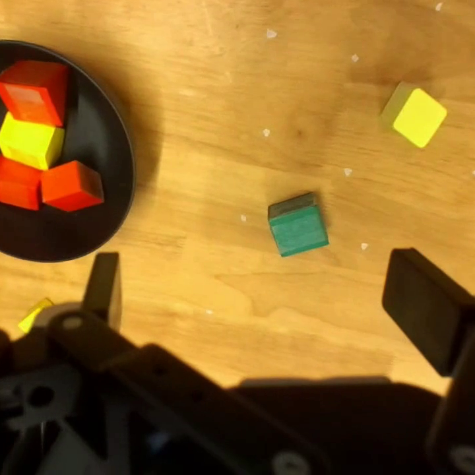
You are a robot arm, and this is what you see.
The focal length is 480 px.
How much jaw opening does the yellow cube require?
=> 4.0 centimetres
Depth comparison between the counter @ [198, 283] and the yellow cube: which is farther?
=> the counter
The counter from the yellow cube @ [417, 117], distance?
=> 23.0 centimetres
